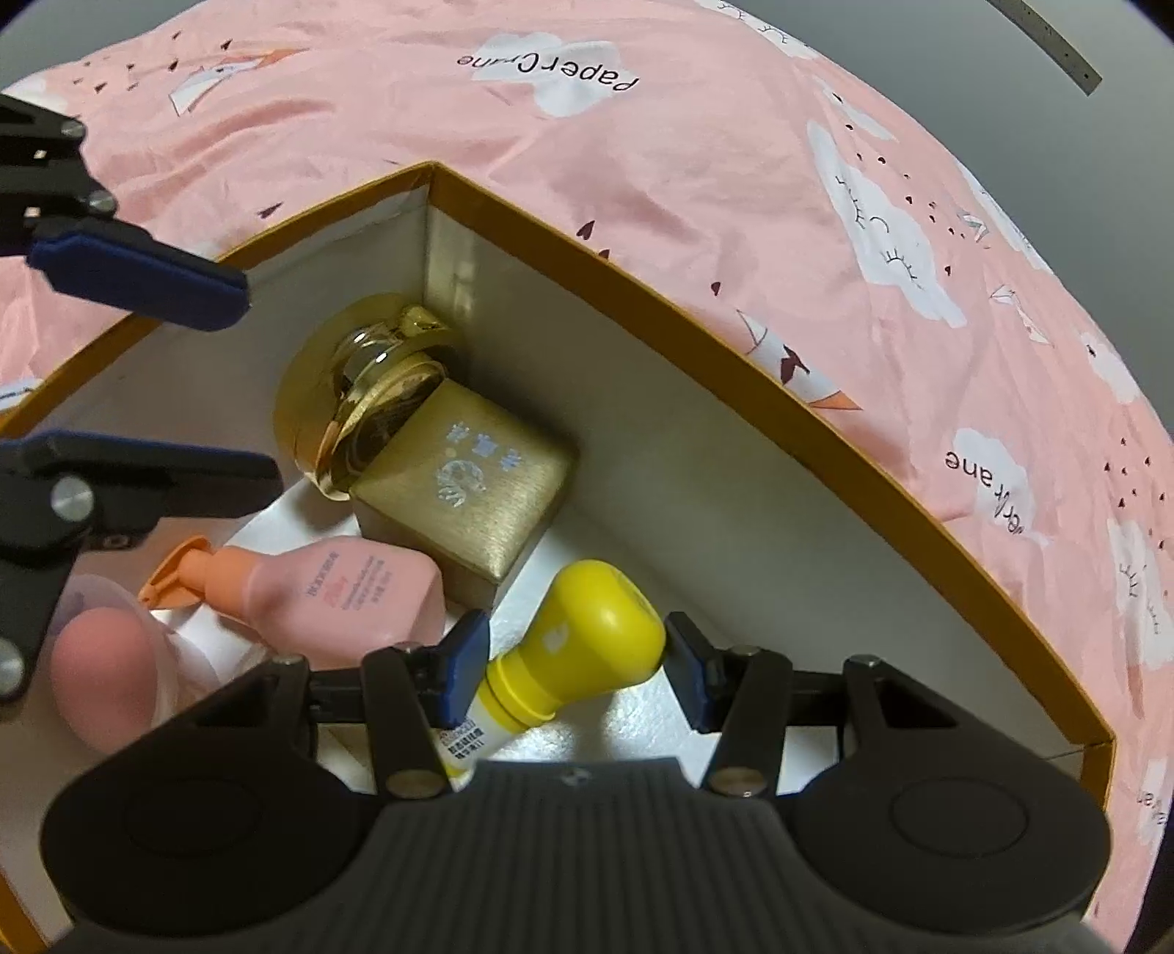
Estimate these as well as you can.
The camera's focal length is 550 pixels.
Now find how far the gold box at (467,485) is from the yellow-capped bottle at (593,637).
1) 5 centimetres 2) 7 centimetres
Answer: 2) 7 centimetres
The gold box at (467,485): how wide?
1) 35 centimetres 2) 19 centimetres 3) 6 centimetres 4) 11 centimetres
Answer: 3) 6 centimetres
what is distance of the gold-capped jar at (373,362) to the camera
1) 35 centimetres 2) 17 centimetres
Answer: 2) 17 centimetres
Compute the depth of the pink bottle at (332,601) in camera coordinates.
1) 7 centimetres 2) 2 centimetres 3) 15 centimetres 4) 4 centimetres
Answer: 3) 15 centimetres
